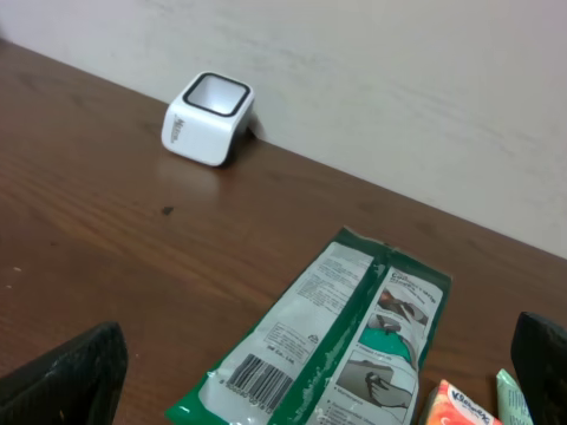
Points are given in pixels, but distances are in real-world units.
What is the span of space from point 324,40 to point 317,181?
19.7 centimetres

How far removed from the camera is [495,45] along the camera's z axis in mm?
473

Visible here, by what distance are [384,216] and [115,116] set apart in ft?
1.328

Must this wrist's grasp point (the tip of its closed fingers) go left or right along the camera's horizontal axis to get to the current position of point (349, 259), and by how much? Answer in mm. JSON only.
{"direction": "right", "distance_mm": 63}

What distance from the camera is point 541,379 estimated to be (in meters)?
0.080

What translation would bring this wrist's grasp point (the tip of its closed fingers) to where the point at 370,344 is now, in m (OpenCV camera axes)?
(0.063, 0.071, 0.208)

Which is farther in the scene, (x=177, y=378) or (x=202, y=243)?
(x=202, y=243)

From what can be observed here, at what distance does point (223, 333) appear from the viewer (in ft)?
0.982

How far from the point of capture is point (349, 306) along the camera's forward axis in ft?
1.121

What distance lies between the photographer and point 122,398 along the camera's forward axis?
0.240 m

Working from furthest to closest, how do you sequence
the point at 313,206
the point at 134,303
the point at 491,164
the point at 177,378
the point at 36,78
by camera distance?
1. the point at 36,78
2. the point at 491,164
3. the point at 313,206
4. the point at 134,303
5. the point at 177,378

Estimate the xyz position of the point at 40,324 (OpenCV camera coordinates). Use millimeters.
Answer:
(-162, 75, 268)

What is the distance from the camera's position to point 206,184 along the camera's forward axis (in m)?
0.473

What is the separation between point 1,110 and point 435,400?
0.563 m

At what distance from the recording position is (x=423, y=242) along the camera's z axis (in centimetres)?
49.9

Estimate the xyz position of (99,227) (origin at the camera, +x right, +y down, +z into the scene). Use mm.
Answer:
(-166, 13, 361)

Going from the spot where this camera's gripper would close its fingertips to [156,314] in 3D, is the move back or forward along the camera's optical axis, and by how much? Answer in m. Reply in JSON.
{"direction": "forward", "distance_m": 0.203}

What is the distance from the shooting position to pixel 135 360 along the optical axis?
0.861 ft

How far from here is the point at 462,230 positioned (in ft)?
1.837

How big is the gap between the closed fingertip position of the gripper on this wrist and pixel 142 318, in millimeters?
231

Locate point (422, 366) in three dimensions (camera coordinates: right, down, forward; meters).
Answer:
(0.118, 0.130, 0.315)

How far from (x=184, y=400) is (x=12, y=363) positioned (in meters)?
0.106

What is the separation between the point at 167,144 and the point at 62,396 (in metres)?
0.459

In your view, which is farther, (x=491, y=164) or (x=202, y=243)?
(x=491, y=164)

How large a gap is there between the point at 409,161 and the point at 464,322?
0.272 m

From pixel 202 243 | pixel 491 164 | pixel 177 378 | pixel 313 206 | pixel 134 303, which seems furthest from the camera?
pixel 491 164

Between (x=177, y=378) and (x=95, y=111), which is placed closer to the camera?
(x=177, y=378)
